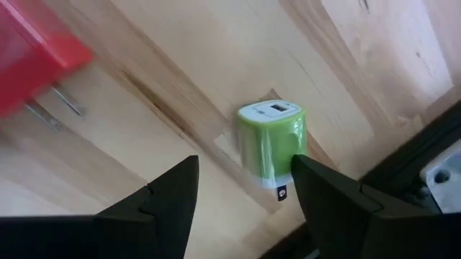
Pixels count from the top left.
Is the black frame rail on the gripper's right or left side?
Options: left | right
right
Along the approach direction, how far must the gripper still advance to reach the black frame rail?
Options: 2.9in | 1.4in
1.4in
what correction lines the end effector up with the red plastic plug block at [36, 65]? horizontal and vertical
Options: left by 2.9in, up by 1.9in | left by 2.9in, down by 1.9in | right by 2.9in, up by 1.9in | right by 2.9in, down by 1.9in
left by 2.9in, up by 1.9in
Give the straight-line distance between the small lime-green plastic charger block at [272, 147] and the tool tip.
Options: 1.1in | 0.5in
0.5in
